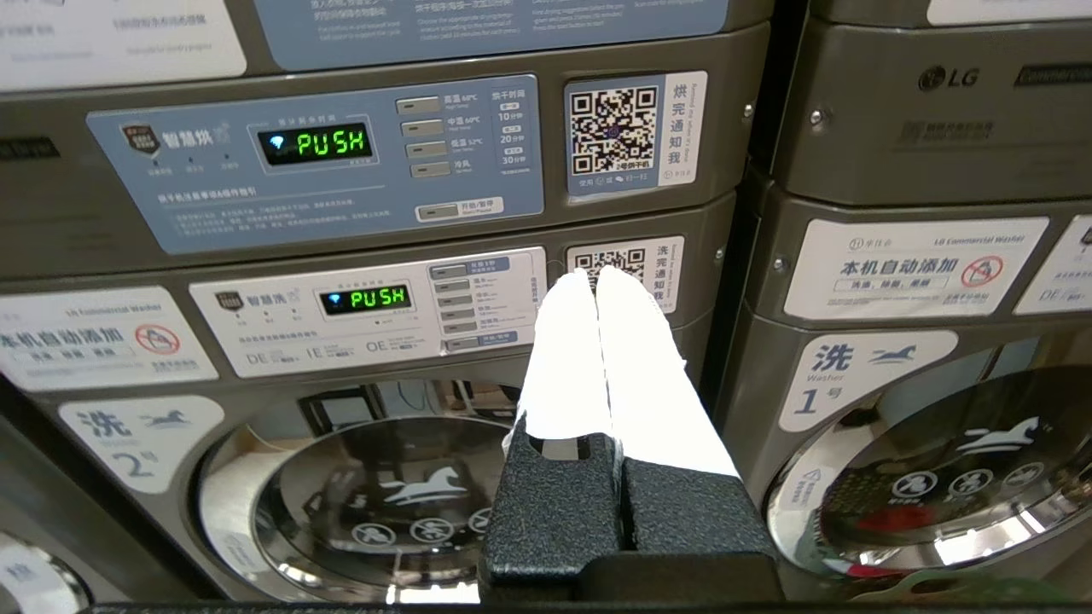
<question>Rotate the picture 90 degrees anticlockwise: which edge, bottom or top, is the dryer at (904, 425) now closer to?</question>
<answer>top</answer>
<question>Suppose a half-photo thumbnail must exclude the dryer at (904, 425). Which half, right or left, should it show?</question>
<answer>left</answer>
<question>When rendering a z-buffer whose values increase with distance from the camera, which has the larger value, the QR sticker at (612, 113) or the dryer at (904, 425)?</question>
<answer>the dryer</answer>
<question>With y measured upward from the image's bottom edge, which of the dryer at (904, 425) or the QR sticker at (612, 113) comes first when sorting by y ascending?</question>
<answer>the dryer</answer>
